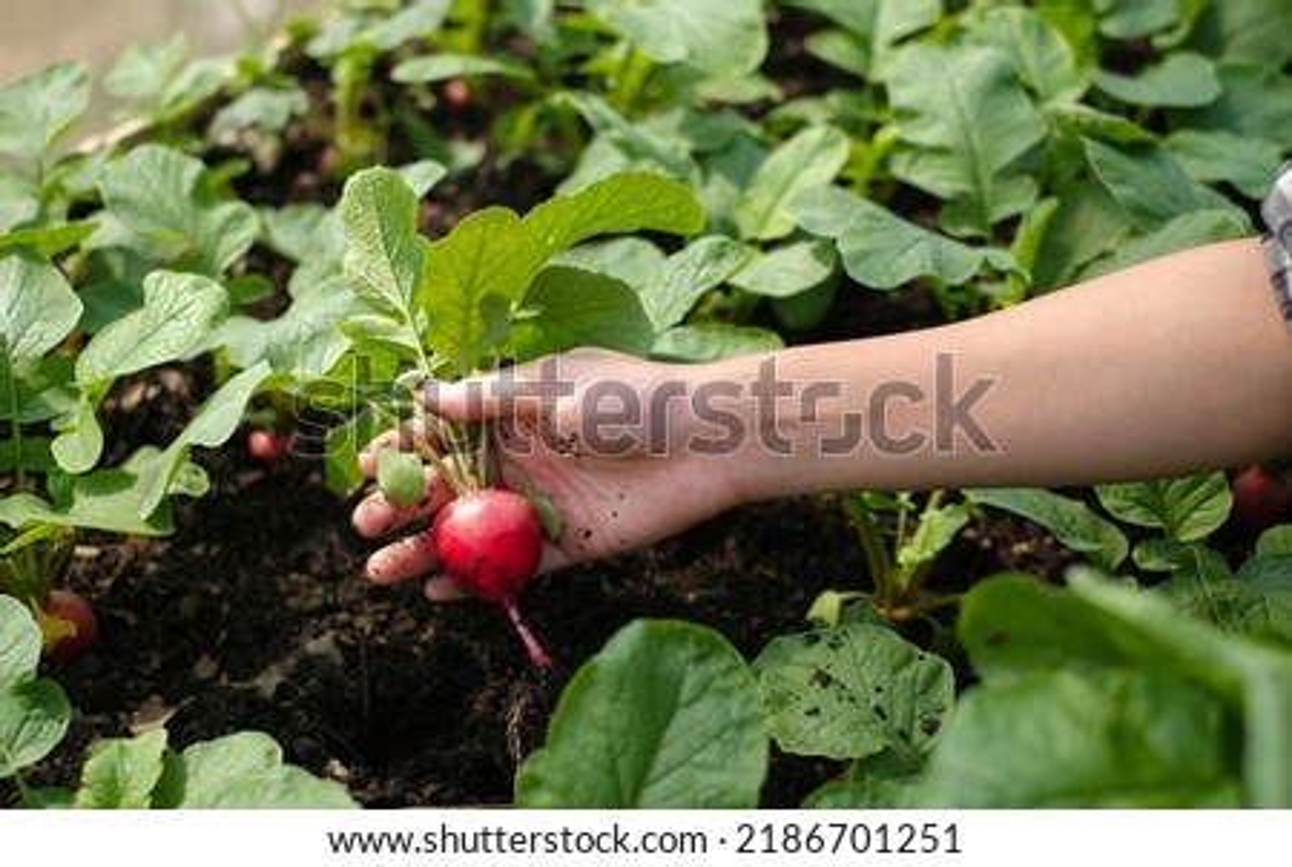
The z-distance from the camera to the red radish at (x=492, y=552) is 1.058 metres.
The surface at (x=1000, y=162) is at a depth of 1.271 metres.
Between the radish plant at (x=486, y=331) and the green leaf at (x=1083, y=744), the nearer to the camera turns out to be the green leaf.
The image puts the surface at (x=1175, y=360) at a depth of 1.016 metres.
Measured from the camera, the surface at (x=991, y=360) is 1.033 metres away.
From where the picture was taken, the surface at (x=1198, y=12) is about 1.417 metres away.
